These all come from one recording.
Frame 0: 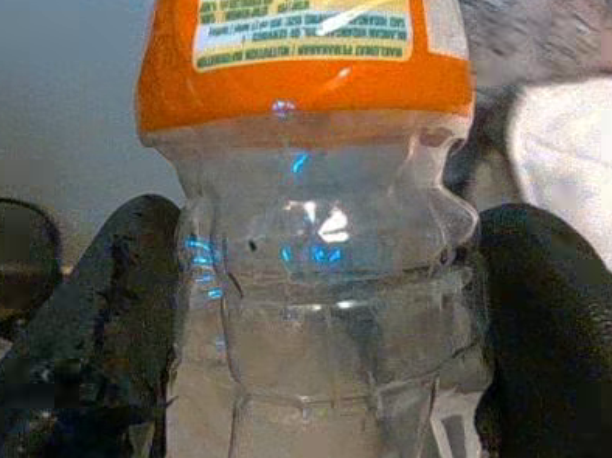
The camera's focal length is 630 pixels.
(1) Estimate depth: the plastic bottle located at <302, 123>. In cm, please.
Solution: Approx. 7.0cm
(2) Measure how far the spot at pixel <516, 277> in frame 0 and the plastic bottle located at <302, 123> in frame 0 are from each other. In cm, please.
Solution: Approx. 3.3cm
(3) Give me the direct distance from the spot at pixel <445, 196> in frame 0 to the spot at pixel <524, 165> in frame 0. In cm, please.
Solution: Approx. 44.7cm
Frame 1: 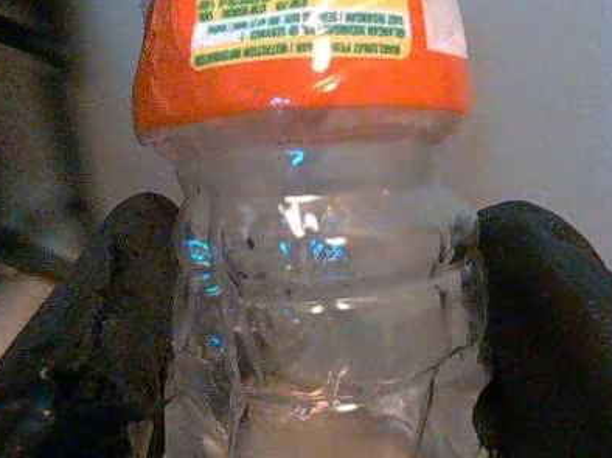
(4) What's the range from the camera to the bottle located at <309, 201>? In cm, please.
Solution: Approx. 7.3cm
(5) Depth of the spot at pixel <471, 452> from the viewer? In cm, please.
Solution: Approx. 8.7cm
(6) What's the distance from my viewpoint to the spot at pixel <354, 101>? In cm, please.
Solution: Approx. 6.7cm
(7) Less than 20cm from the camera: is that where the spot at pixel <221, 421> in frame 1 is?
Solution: Yes
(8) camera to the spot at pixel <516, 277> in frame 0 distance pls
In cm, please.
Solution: Approx. 7.9cm
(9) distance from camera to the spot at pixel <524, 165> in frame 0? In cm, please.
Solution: Approx. 50.0cm
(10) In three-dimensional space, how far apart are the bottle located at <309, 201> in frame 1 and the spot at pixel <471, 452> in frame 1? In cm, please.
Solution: Approx. 4.1cm
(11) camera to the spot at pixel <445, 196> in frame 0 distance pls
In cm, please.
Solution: Approx. 8.3cm
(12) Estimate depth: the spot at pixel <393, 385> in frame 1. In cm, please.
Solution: Approx. 8.2cm
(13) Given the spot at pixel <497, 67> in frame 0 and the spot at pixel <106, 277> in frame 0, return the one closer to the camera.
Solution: The spot at pixel <106, 277> in frame 0
